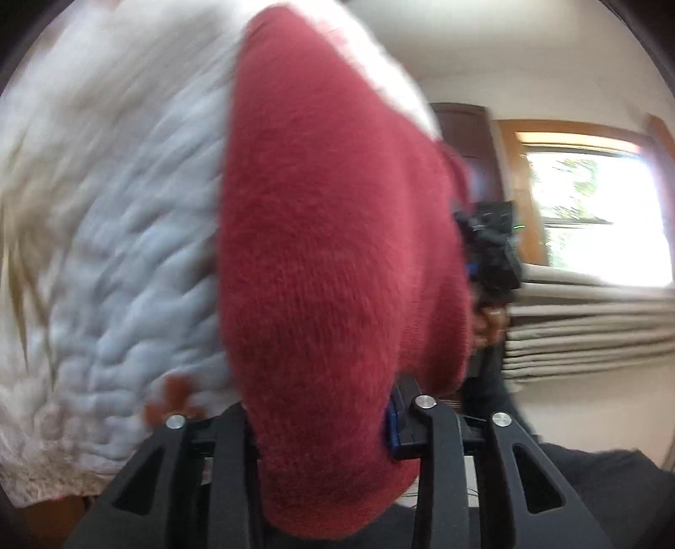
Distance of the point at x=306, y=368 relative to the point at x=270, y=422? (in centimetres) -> ~2.1 cm
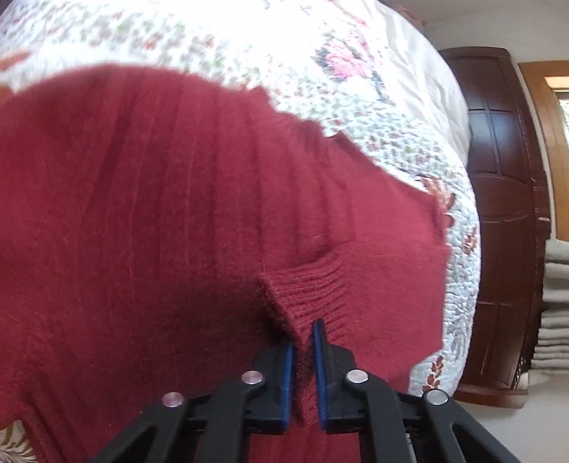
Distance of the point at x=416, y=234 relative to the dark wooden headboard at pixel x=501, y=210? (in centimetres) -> ~92.0 cm
